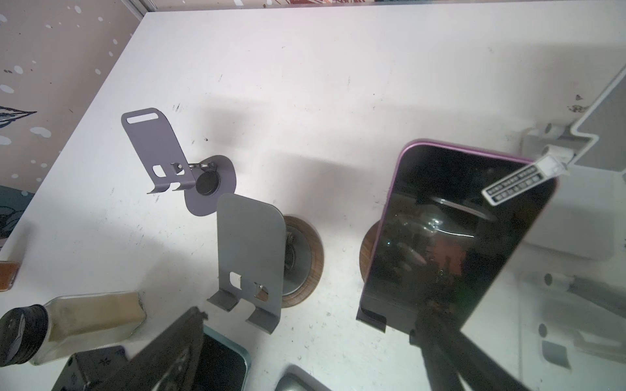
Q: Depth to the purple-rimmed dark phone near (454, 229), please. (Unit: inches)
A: approx. 5 in
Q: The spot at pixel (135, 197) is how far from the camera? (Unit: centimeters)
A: approx. 34 cm
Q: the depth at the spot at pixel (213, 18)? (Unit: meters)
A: approx. 0.43 m
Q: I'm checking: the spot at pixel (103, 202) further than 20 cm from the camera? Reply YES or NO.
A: YES
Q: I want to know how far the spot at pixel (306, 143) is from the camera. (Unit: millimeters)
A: approx. 293 mm
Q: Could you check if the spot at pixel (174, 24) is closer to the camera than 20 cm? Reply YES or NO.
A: NO
